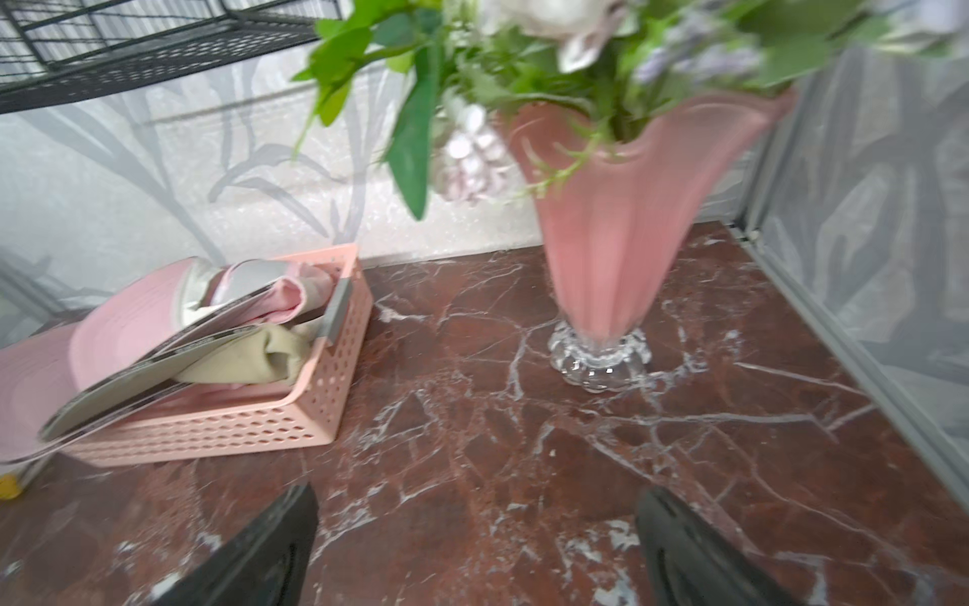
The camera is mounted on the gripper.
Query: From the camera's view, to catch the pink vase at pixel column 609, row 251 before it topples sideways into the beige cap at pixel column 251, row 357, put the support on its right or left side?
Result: left
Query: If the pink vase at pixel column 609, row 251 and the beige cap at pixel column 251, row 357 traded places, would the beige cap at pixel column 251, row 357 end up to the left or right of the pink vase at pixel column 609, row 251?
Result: right
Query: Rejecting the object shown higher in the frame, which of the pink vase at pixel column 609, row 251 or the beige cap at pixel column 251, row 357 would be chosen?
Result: the beige cap
